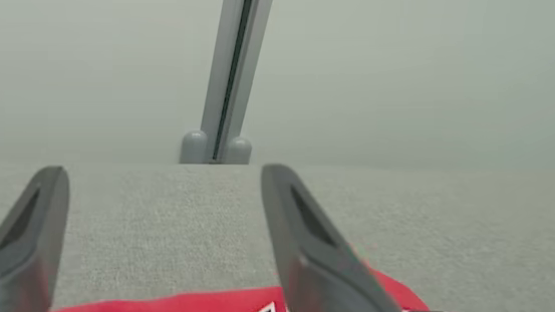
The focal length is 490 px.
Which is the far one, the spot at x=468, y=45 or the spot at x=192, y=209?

The spot at x=468, y=45.

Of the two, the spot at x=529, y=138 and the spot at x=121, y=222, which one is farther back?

The spot at x=529, y=138.

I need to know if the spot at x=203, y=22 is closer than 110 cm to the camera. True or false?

True.

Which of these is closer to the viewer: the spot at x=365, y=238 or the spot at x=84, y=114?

The spot at x=365, y=238.

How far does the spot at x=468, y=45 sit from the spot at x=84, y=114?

~59 cm.

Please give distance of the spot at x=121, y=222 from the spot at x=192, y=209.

~6 cm.

